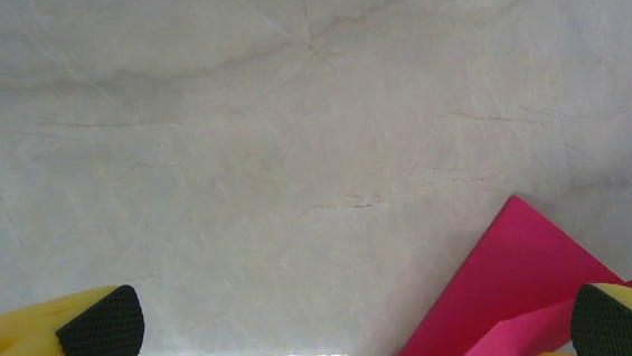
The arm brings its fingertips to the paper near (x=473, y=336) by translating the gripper 5.7 cm right, 10.0 cm down and 7.7 cm forward.
